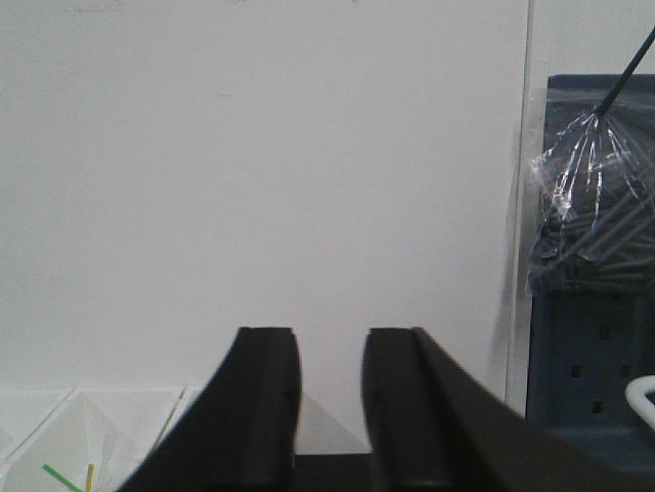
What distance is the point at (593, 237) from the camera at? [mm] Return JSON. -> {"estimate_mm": 615}
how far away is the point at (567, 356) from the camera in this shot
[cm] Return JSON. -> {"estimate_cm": 70.5}
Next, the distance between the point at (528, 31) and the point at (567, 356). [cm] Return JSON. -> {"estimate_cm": 44.3}
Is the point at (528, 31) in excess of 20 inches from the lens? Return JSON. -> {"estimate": true}
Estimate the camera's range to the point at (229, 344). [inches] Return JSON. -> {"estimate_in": 28.8}
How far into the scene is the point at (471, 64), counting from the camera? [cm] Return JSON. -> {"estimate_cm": 66.6}
